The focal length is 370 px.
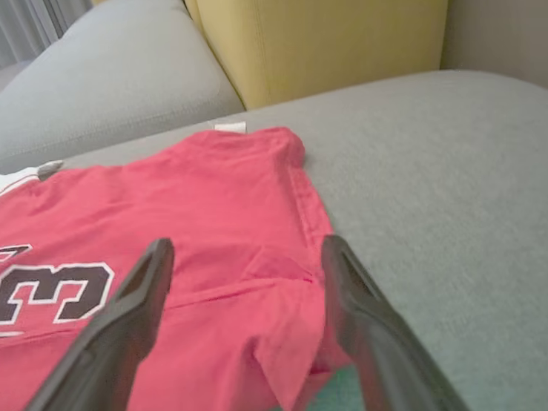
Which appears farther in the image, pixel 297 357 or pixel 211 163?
pixel 211 163

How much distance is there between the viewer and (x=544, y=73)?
1.540 feet

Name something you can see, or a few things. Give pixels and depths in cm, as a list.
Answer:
- yellow cushion (315, 5): 50.0 cm

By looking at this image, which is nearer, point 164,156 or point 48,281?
point 48,281

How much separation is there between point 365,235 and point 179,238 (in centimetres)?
11.7

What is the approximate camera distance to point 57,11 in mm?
3068

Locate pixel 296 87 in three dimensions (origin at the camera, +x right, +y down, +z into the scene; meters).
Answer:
(0.032, -0.177, 0.563)

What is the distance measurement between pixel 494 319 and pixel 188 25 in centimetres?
119.5

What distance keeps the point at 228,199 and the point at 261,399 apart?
0.457 ft

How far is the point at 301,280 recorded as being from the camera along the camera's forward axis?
19.2 centimetres

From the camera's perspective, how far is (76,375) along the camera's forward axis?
62mm

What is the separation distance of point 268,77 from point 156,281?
20.34 inches

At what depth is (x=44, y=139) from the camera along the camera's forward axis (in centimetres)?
56.5

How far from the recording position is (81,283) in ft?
0.700

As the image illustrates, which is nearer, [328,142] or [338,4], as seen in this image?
[328,142]

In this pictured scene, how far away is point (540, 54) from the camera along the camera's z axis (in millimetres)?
468

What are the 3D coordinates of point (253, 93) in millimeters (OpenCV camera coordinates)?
(-35, -184, 610)

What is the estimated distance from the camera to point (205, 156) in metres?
0.287
